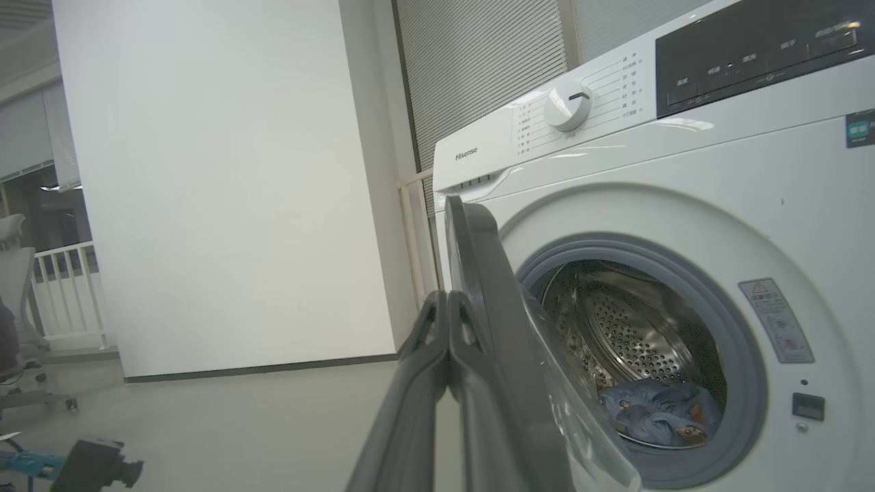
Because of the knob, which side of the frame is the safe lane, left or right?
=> Left.
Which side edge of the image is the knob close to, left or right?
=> Right.
